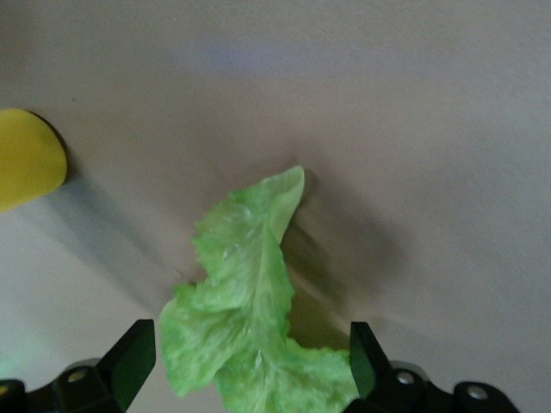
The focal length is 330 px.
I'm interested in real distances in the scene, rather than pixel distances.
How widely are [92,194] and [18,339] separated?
0.771ft

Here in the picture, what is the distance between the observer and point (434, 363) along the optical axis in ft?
0.550

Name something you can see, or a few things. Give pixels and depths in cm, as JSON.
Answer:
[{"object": "lettuce", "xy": [250, 285], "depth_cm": 15.8}]

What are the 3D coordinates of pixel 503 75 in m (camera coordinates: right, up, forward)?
(0.073, 0.043, 0.107)

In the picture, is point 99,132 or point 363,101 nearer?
point 363,101

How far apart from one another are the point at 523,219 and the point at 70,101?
8.39 inches

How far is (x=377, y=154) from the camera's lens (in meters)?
0.131

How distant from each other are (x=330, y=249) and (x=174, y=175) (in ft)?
0.282

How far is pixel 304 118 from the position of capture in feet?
0.441

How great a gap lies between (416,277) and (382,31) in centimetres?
10.2

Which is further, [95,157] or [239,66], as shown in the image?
[95,157]

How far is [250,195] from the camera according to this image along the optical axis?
14.7 centimetres

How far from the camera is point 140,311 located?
0.232 m

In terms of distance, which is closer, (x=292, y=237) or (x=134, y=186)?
(x=292, y=237)

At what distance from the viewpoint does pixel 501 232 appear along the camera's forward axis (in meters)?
0.129

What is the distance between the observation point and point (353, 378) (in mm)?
142

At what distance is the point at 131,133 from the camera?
6.56 inches

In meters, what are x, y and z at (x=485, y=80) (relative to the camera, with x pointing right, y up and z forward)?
(0.069, 0.042, 0.109)
